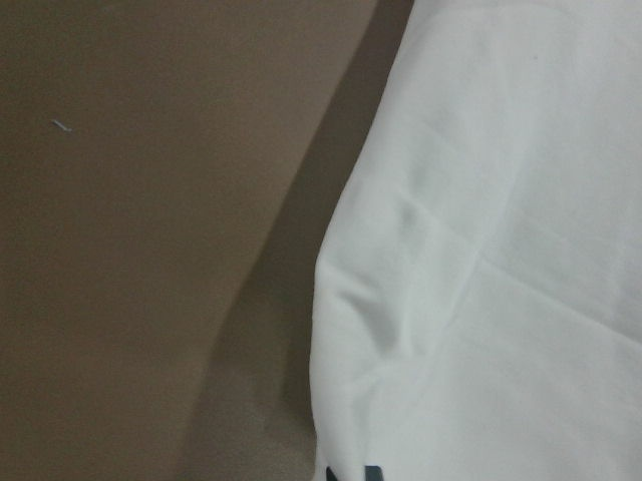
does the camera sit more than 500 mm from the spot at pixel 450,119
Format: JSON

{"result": false}

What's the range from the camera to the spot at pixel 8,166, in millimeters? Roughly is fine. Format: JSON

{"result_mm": 167}

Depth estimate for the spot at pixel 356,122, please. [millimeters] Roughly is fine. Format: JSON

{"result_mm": 192}

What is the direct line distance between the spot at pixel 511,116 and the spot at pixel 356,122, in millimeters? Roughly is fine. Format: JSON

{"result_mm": 70}

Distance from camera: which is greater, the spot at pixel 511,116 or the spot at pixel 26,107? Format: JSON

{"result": "spot at pixel 511,116"}

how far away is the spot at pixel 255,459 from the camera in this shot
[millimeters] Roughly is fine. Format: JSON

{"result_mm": 192}

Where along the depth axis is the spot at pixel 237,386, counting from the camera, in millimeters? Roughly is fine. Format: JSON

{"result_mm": 188}

